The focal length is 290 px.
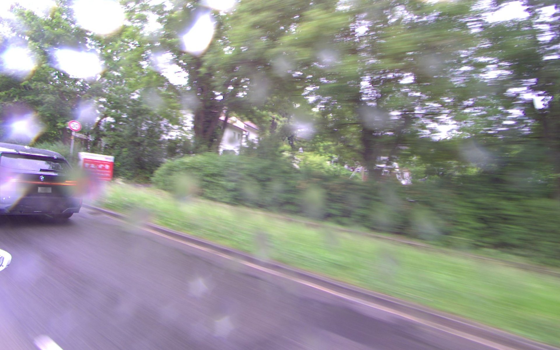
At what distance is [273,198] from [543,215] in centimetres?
731

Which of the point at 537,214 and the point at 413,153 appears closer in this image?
the point at 537,214

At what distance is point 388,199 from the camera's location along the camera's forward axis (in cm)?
838

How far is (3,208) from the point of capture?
480 cm

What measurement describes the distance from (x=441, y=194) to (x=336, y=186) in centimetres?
289

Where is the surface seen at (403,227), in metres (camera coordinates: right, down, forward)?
(3.62, 1.28, 8.50)

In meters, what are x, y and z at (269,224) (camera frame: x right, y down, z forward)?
(-0.28, 0.92, 6.63)

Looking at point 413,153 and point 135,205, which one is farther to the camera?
point 413,153

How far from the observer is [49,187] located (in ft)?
17.5

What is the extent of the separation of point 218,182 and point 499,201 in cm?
897

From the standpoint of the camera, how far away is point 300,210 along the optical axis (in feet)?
32.8

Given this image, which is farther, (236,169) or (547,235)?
(236,169)

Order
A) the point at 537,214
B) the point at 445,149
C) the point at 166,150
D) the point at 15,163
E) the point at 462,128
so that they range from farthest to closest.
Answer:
the point at 166,150, the point at 445,149, the point at 537,214, the point at 462,128, the point at 15,163

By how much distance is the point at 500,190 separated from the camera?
769 centimetres

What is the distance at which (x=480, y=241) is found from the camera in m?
7.58

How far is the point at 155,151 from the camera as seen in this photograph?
19874mm

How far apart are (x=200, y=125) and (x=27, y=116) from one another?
1058 centimetres

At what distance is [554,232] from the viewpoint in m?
6.83

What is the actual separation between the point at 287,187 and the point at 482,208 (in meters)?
5.62

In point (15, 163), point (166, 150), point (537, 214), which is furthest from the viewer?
point (166, 150)

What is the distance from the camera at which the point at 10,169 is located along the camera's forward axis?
478 centimetres

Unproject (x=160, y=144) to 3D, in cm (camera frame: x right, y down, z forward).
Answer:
(-905, -278, 2160)

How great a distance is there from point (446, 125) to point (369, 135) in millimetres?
3839
